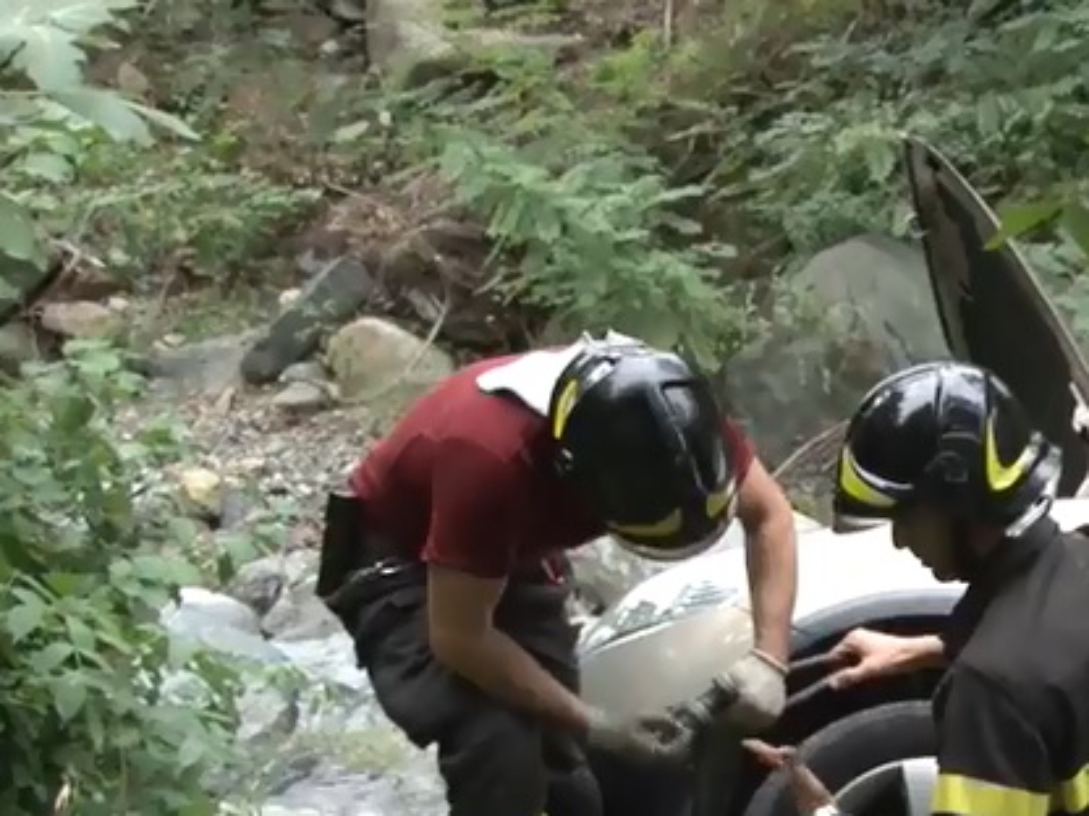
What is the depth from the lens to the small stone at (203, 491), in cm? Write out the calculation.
Edges: (204, 467), (204, 516)
Physical size across the view ≈ 20.8 cm
Size in pixels = 516 − 467 = 49 px
Focal length ≈ 2370 px
Distance from the camera = focal length × physical size / size in pixels = 2370 × 20.8 / 49 = 1006.0 cm
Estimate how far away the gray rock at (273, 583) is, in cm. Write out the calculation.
Edges: (241, 601), (310, 548)
Physical size across the view ≈ 33.2 cm
Size in pixels = √((310 − 241)² + (601 − 548)²) = 87 px
Distance from the camera = focal length × physical size / size in pixels = 2370 × 33.2 / 87 = 904.4 cm
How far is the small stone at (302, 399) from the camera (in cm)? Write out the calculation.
Edges: (271, 399), (333, 398)
Physical size across the view ≈ 30.2 cm
Size in pixels = √((333 − 271)² + (399 − 398)²) = 62 px
Distance from the camera = focal length × physical size / size in pixels = 2370 × 30.2 / 62 = 1154.4 cm
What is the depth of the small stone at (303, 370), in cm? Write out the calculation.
Edges: (278, 378), (328, 378)
Physical size across the view ≈ 25.3 cm
Size in pixels = 328 − 278 = 50 px
Distance from the camera = focal length × physical size / size in pixels = 2370 × 25.3 / 50 = 1199.2 cm
